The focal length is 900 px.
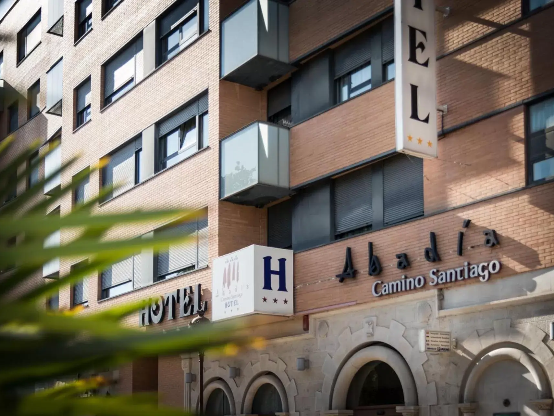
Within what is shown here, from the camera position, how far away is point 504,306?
13.4 m

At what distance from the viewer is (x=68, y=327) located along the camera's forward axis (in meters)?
0.73

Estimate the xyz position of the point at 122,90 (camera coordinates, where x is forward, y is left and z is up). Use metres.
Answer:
(25.97, 4.45, 3.39)

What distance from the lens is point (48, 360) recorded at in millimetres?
741

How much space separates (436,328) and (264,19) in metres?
7.83

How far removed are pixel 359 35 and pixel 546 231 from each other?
6.33 metres

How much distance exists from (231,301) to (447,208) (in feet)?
18.6

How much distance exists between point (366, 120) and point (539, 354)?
18.4 ft

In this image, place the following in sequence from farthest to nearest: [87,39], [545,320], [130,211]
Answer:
[87,39], [545,320], [130,211]

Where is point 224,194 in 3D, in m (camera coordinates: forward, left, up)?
(19.47, 1.13, 0.28)

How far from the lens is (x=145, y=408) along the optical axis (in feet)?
2.31

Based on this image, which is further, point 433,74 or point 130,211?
point 433,74

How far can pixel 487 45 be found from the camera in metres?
14.2

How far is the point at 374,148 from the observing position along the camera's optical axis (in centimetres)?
1618

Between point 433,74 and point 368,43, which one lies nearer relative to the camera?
point 433,74

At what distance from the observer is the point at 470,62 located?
47.4 feet

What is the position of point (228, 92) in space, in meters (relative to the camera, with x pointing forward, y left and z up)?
(20.33, 1.09, 2.62)

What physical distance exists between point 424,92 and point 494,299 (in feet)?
11.3

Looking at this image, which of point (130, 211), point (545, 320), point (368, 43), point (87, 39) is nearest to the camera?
point (130, 211)

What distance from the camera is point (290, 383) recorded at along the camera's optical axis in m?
17.9

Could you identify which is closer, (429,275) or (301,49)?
(429,275)

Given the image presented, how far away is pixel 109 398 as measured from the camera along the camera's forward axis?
2.55 feet

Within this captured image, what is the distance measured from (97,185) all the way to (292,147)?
7.87 metres
